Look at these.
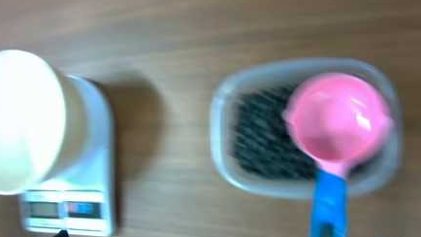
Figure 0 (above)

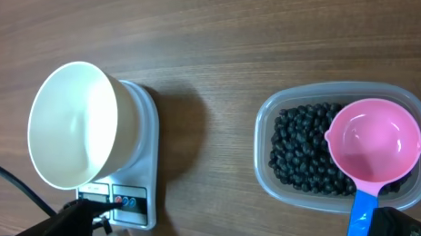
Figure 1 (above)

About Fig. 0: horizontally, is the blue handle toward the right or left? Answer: Right.
